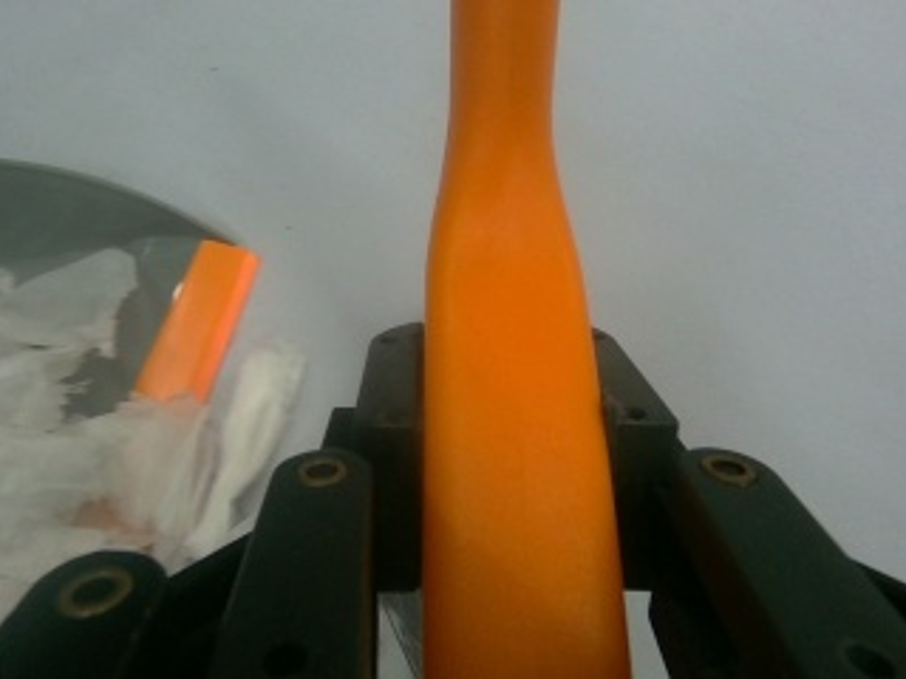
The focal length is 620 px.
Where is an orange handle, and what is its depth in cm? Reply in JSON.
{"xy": [522, 558], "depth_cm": 7.0}
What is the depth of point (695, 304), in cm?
16.2
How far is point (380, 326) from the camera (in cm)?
16.7
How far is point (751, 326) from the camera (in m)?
0.158
